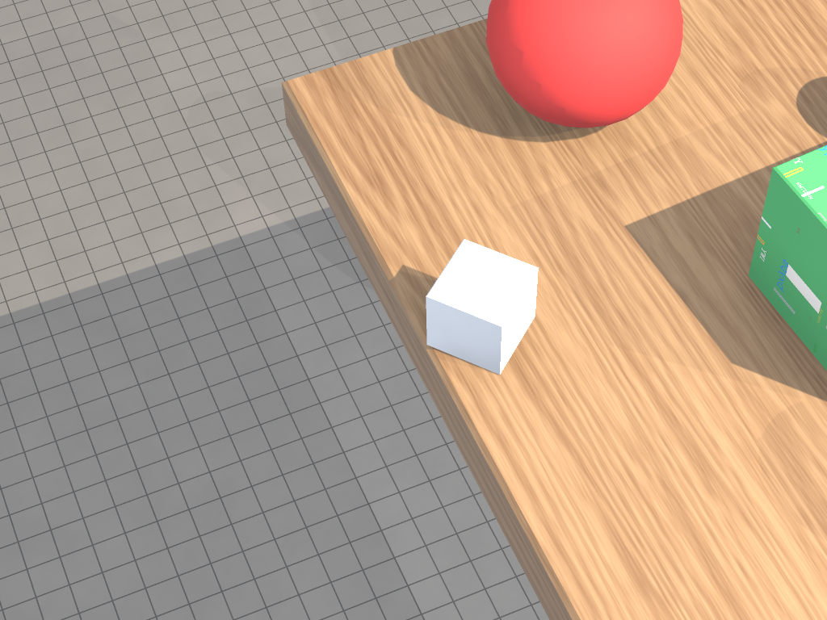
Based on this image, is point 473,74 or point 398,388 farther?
point 398,388

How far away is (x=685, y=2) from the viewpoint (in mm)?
735

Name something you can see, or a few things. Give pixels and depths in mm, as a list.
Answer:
- block (481,306): 595 mm

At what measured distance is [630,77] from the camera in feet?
2.111

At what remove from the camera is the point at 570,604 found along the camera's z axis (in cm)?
55.6

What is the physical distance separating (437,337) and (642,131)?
0.140m

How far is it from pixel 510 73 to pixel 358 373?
1.078 meters

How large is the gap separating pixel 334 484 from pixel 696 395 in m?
1.056

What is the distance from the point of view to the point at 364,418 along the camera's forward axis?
1.684 meters

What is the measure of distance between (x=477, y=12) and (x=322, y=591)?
0.811 meters

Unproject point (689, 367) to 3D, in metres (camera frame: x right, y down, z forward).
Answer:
(0.102, 0.021, 0.614)

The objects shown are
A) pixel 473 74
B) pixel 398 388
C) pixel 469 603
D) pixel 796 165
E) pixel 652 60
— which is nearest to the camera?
pixel 796 165

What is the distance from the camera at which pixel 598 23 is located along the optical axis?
63.3 centimetres

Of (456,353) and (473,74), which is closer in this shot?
(456,353)

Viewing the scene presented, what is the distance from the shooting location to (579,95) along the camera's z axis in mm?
646

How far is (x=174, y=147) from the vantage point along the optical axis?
191.8cm

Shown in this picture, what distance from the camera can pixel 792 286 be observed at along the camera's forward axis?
2.001ft

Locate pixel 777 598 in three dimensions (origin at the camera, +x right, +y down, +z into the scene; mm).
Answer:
(122, 97, 556)
